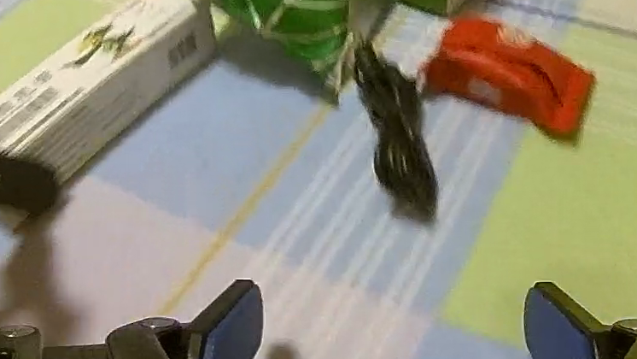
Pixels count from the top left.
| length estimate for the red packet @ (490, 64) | 0.062m |
